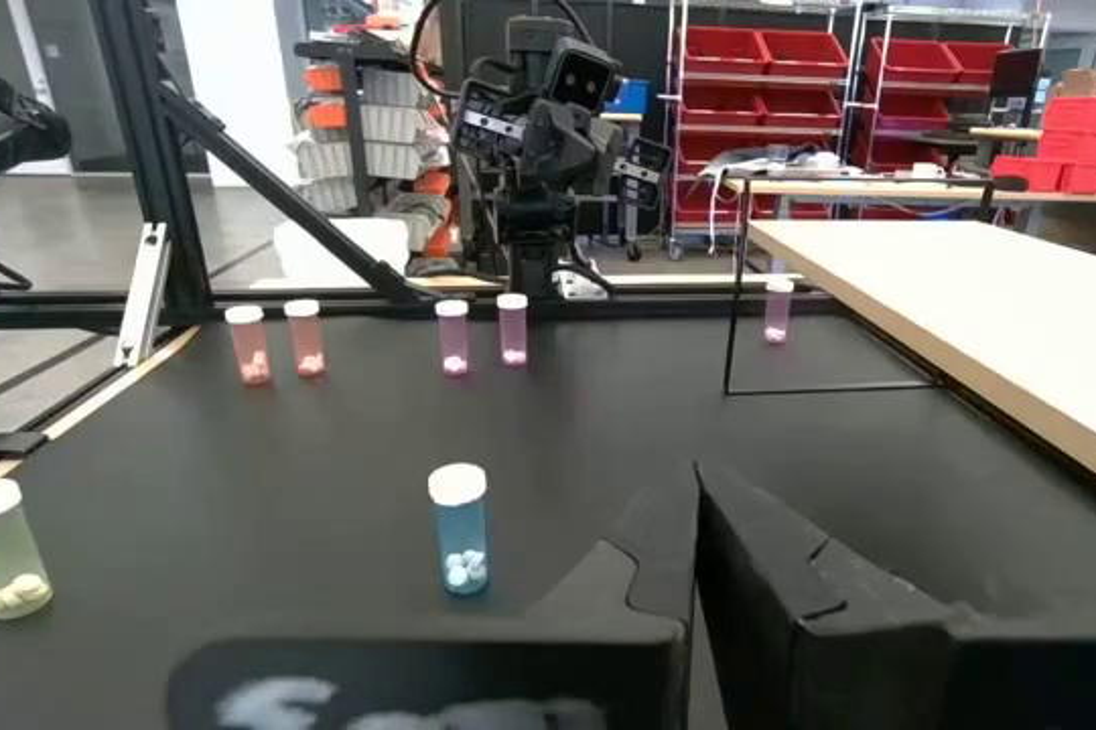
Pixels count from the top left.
<question>The blue bottle at (x=457, y=530) width?
A) 2.8 inches
B) 1.6 inches
C) 0.9 inches
D) 0.5 inches</question>
<answer>C</answer>
<question>How long is the blue bottle at (x=457, y=530) in reality?
A) 2.6 inches
B) 3.7 inches</question>
<answer>A</answer>
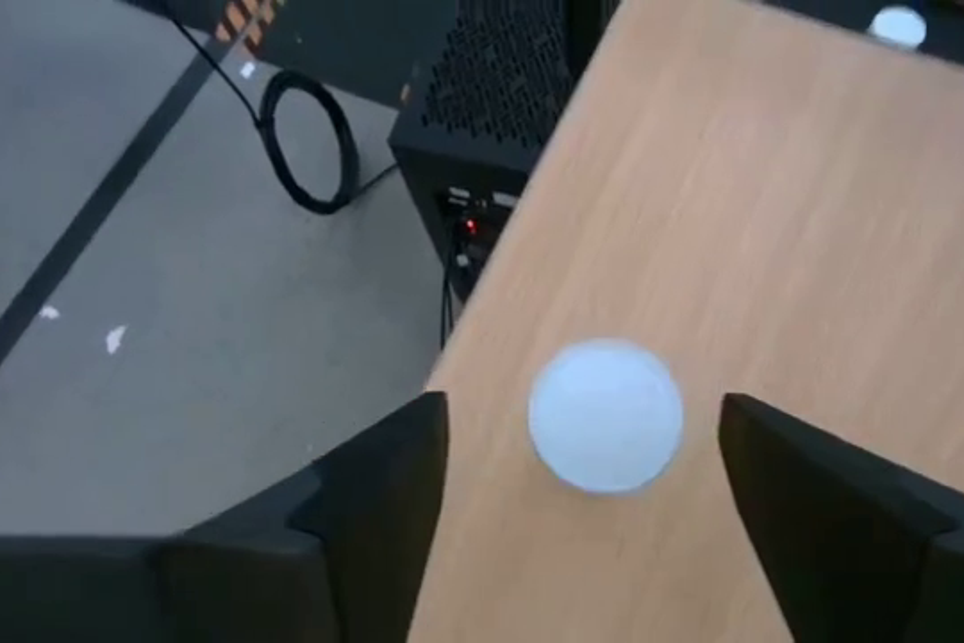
<question>The white bottle cap at (x=606, y=415) width?
A) 1.0 inches
B) 1.6 inches</question>
<answer>A</answer>
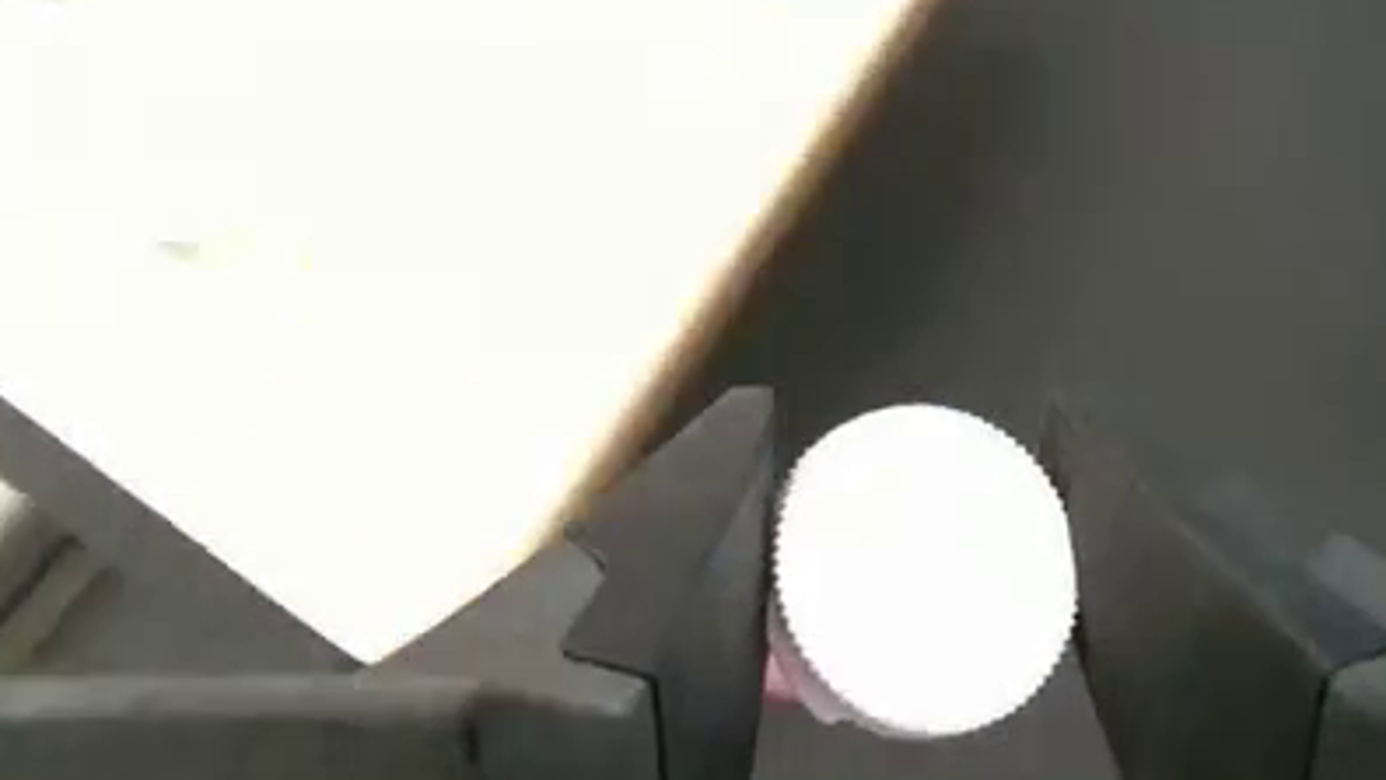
<question>The small pink bottle at (x=918, y=571) width? (in inches)</question>
<answer>0.9 inches</answer>
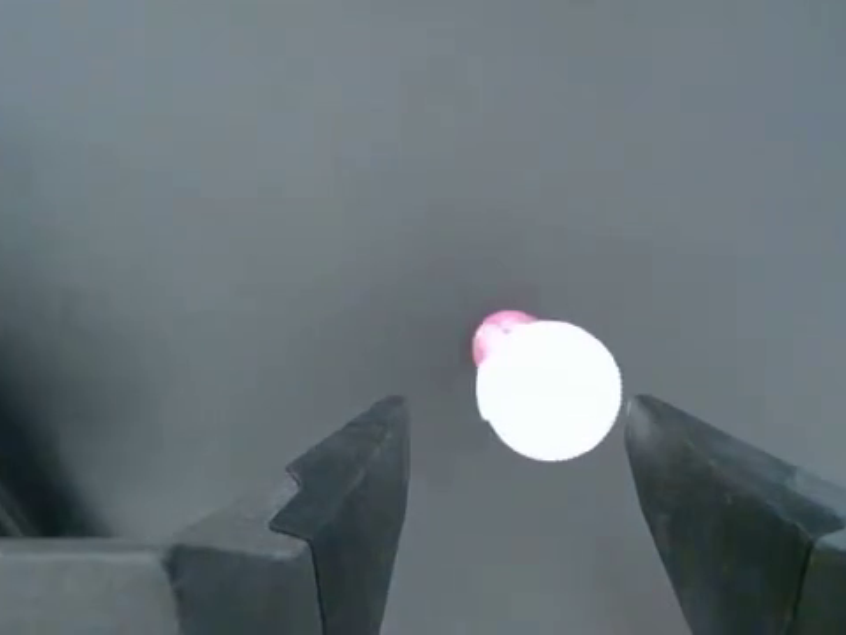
<question>The white-capped pink bottle at (x=547, y=388) width? (in inches)</question>
<answer>1.0 inches</answer>
